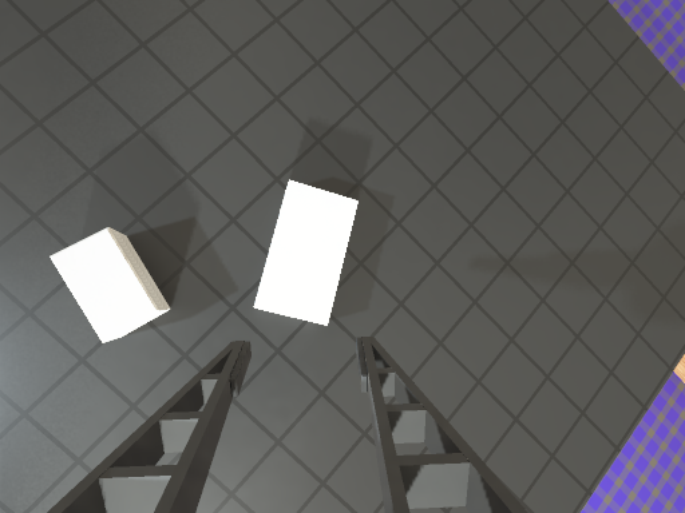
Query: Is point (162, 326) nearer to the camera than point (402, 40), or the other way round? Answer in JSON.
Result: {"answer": "point (162, 326)"}
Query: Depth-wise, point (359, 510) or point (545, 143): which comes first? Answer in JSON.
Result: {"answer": "point (359, 510)"}
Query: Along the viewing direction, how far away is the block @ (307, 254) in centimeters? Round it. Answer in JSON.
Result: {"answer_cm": 24}
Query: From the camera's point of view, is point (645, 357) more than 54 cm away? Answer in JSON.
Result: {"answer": false}
